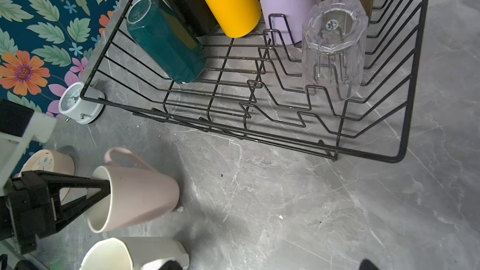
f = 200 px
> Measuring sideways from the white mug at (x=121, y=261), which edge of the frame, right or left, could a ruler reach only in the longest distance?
right
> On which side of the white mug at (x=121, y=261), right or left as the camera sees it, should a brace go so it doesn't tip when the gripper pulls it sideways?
right
